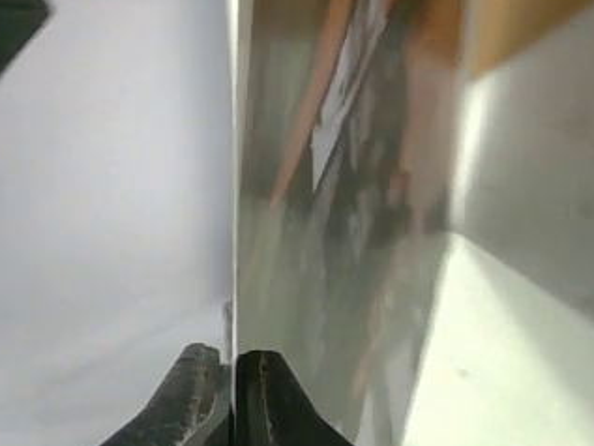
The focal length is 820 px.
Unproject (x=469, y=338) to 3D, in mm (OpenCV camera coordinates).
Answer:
(104, 70, 500)

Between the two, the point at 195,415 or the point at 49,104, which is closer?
the point at 195,415

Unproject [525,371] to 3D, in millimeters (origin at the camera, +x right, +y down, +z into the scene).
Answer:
(128, 84, 464)

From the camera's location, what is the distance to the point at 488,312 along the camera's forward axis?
47.8cm

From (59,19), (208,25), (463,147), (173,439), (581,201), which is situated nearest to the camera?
(173,439)

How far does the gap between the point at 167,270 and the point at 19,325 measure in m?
0.145

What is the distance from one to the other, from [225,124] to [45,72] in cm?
17.3

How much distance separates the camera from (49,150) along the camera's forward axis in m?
0.654

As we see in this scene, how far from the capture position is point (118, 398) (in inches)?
31.82

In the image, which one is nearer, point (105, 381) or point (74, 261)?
point (74, 261)

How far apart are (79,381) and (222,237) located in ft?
0.644

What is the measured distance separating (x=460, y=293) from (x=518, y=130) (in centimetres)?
12.0

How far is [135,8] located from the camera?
0.642 metres

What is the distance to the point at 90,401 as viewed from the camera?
79.1cm

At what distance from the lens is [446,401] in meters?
0.542

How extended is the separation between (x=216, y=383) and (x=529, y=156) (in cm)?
33.0

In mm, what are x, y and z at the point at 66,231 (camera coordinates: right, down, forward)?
(-200, 7, 694)

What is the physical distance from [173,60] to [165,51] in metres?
0.010

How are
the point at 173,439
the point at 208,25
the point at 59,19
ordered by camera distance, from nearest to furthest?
the point at 173,439, the point at 59,19, the point at 208,25

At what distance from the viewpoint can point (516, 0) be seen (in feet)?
1.271

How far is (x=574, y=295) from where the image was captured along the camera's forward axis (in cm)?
41.4

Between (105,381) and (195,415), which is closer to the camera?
(195,415)

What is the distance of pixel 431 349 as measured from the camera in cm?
53.9
